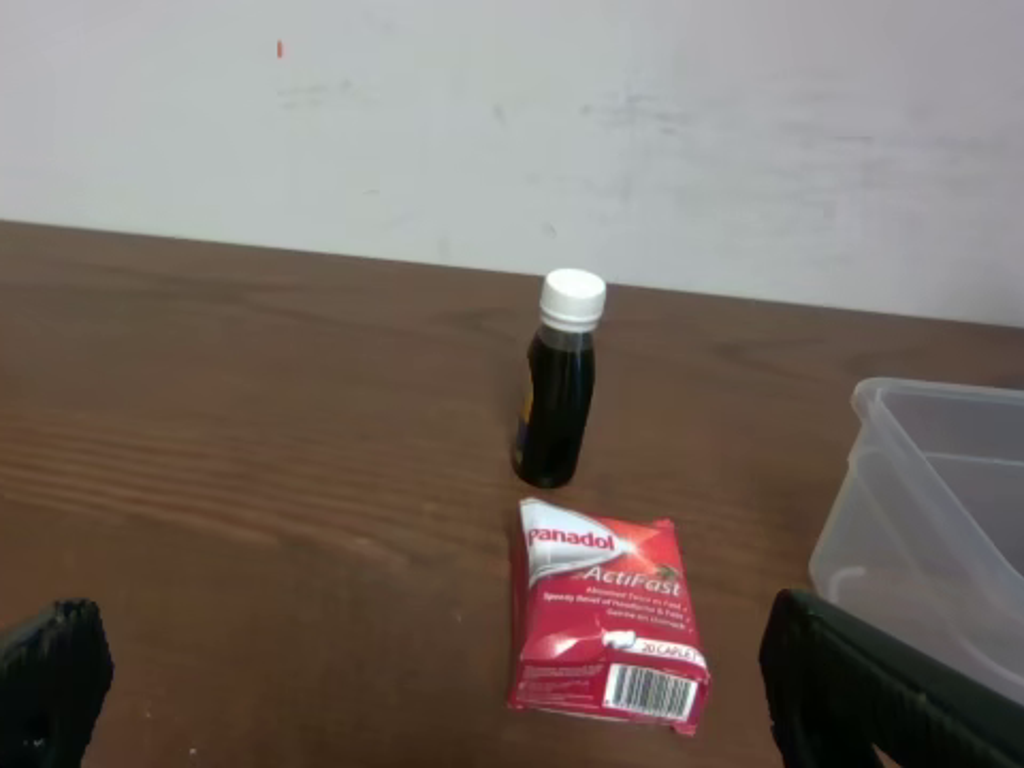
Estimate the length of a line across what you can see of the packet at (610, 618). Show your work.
True size ≈ 7.9 cm
Edge pixels: (595, 715), (626, 524)
Size in pixels = √((626 − 595)² + (715 − 524)²) = 193 px
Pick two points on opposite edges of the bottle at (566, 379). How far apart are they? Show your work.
True size ≈ 3.0 cm
Edge pixels: (531, 374), (592, 383)
Size in pixels = √((592 − 531)² + (383 − 374)²) = 62 px
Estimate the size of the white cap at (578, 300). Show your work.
True size ≈ 2.9 cm
Edge pixels: (540, 300), (604, 300)
Size in pixels = 604 − 540 = 64 px
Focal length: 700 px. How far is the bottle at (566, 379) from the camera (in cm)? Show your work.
Depth = focal length × true size ÷ size in pixels = 700 × 3.0 ÷ 62 = 33.9 cm
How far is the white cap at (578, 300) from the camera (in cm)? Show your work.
Depth = focal length × true size ÷ size in pixels = 700 × 2.9 ÷ 64 = 31.7 cm
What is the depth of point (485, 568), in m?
0.323
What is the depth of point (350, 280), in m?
0.580
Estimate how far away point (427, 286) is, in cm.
57.4
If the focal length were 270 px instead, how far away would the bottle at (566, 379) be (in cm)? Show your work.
Depth = focal length × true size ÷ size in pixels = 270 × 3.0 ÷ 62 = 13.1 cm
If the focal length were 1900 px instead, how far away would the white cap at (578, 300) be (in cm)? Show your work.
Depth = focal length × true size ÷ size in pixels = 1900 × 2.9 ÷ 64 = 86.1 cm
